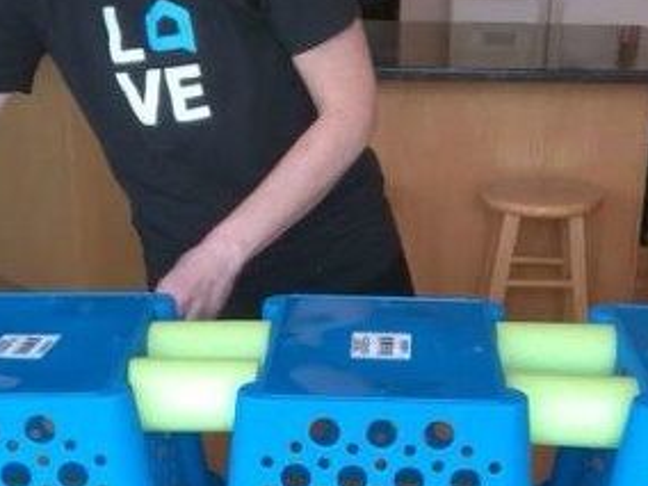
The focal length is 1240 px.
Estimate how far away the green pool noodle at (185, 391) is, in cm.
88.0
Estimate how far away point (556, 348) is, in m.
0.996
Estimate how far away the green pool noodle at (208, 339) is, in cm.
99.5
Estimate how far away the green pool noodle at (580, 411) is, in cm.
85.7
